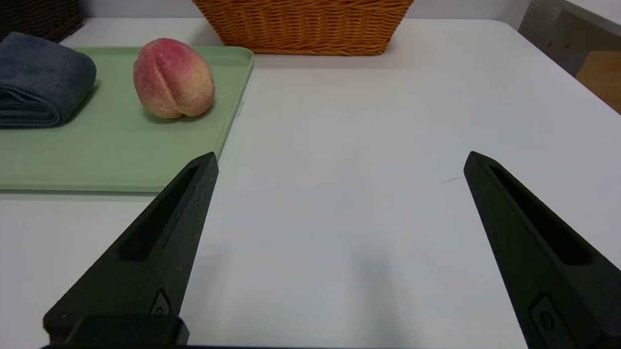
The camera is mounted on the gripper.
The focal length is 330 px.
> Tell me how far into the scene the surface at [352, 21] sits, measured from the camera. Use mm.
404 mm
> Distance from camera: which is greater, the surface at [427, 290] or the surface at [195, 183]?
the surface at [427, 290]
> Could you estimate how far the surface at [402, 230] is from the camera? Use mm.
230 mm
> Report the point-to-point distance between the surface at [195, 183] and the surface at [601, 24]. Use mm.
774 mm
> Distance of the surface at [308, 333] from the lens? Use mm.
178 mm
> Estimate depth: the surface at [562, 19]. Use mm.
748 mm
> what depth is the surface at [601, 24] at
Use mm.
571 mm
